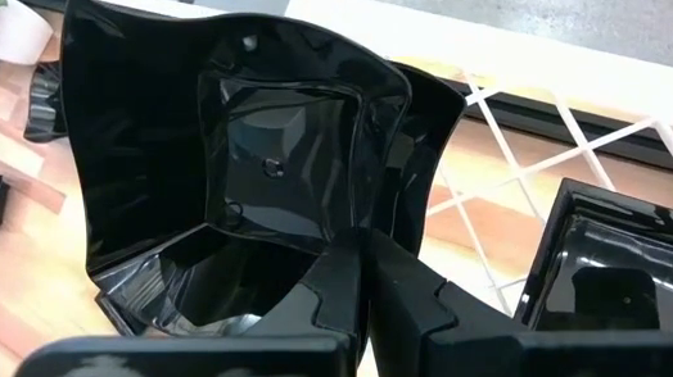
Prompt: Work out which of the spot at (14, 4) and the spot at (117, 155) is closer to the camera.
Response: spot at (117, 155)

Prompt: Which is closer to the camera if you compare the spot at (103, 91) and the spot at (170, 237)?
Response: spot at (103, 91)

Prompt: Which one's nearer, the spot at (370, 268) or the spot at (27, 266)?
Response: spot at (370, 268)

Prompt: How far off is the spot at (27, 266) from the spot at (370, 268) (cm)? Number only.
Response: 47.6

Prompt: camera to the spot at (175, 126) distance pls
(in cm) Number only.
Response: 13.1

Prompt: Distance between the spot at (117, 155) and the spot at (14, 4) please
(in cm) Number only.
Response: 43.3

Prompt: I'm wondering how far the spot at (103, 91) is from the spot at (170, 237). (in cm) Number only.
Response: 5.1

